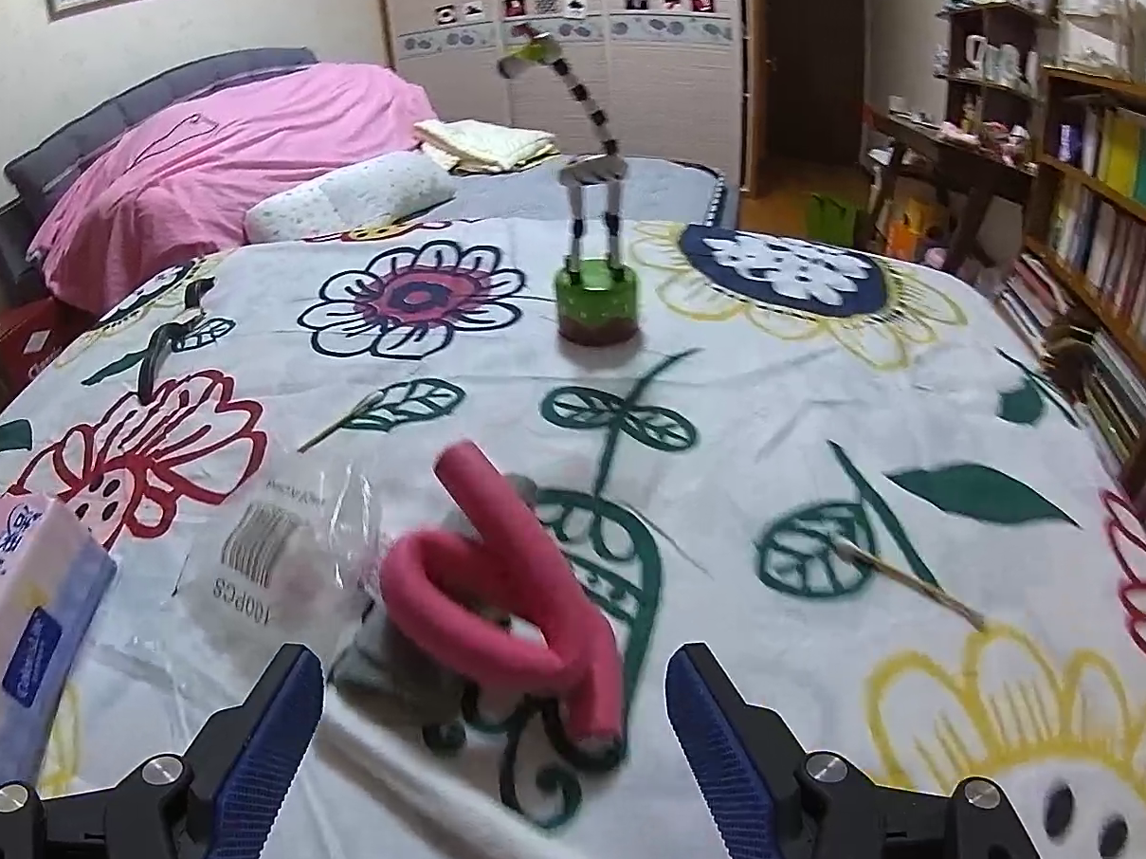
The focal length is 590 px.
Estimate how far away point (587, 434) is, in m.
0.243
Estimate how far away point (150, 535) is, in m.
0.228
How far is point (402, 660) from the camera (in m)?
0.156
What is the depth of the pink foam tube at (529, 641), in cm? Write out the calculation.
Real span: about 7.7 cm
Edge pixels: (431, 529), (615, 739)
Span in pixels = sqrt((615 - 431)^2 + (739 - 529)^2) = 279 px
Depth = focal length * real span / span in pixels = 590 * 7.7 / 279 = 16.3 cm
